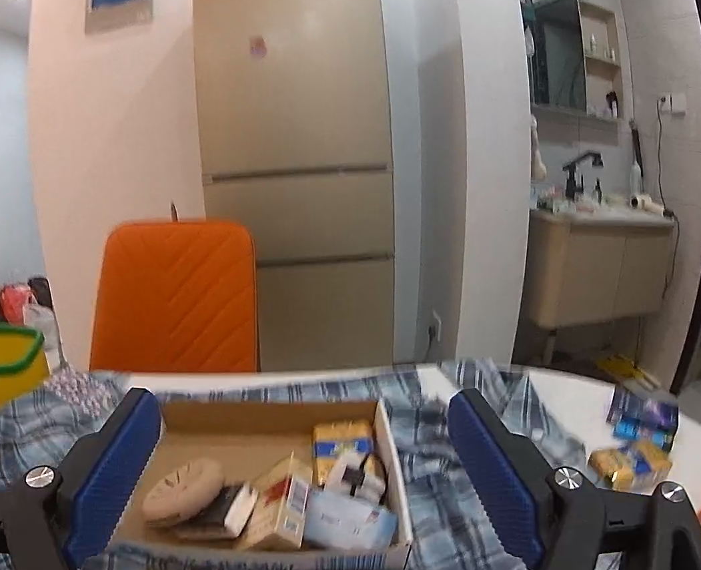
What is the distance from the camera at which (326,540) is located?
25.4cm

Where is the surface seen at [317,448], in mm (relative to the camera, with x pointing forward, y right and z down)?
(366, -28, 154)

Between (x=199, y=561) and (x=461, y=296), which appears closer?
(x=199, y=561)

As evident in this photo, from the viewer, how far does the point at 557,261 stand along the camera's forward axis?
4.332ft

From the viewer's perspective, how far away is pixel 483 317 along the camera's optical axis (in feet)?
4.437

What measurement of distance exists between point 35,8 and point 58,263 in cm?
124.3

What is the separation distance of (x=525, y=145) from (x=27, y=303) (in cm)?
288.7

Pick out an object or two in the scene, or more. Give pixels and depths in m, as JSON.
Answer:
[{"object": "shallow brown cardboard box", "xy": [239, 424], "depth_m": 0.400}, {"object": "beige fridge", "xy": [292, 131], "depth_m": 1.016}]

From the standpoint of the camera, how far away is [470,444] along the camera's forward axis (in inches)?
3.80

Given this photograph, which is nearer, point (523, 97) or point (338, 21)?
point (338, 21)

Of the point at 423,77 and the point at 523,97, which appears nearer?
the point at 523,97

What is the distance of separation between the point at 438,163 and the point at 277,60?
2.336 ft

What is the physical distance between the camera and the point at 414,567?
9.82 inches

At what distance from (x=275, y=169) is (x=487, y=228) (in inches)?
26.76

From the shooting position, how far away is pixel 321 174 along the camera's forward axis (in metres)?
1.063

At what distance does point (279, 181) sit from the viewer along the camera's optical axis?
105.3 centimetres

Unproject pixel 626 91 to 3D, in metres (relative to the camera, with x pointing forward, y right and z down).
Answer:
(1.563, 1.441, -0.960)

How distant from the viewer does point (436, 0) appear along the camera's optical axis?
1.159 meters
